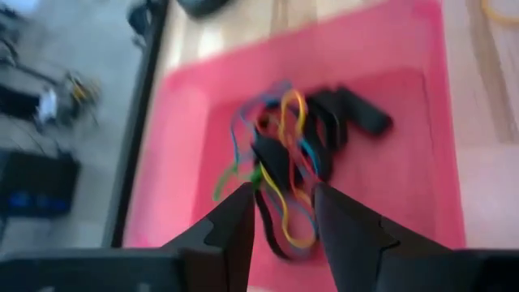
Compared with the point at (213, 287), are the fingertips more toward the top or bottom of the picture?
The fingertips are nearer the top of the picture than the point at (213, 287).

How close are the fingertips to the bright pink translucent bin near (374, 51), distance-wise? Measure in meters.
I estimate 0.183 m.

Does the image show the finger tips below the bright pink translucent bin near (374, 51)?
Yes.

